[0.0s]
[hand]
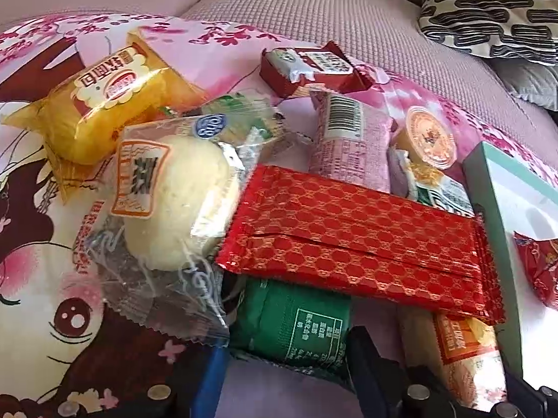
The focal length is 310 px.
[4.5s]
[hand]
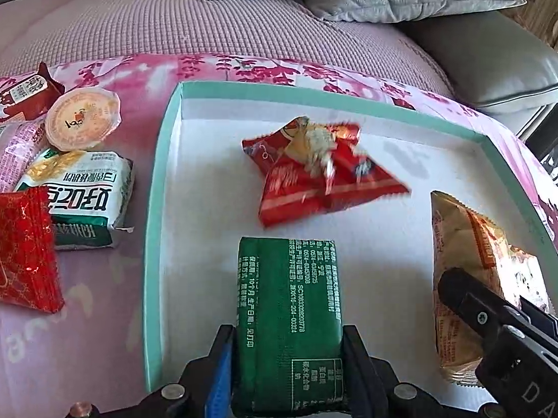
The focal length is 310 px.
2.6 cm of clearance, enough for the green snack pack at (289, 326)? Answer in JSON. {"value": false}
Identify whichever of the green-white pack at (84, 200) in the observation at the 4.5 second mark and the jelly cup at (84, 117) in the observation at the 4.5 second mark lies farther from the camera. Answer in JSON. {"value": "jelly cup"}
